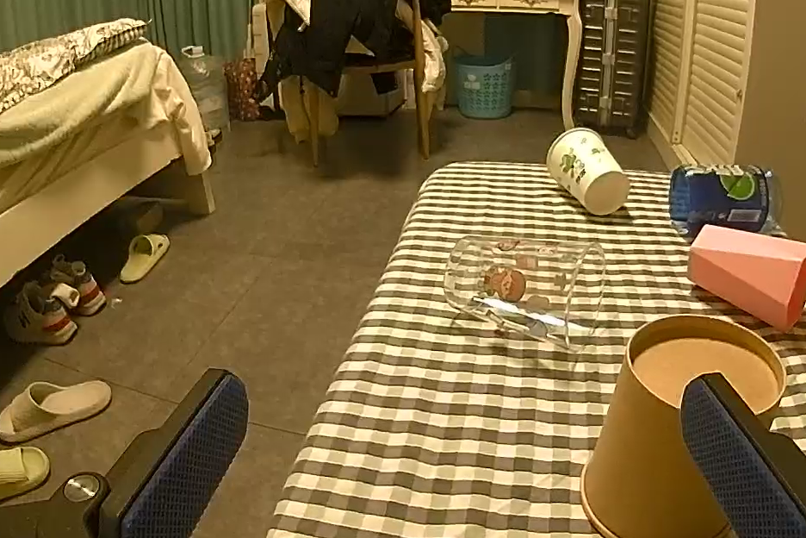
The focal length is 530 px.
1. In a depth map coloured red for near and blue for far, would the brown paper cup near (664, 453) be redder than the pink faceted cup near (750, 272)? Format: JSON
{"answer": "yes"}
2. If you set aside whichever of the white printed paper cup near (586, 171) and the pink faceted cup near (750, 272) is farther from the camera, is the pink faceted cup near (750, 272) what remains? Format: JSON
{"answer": "yes"}
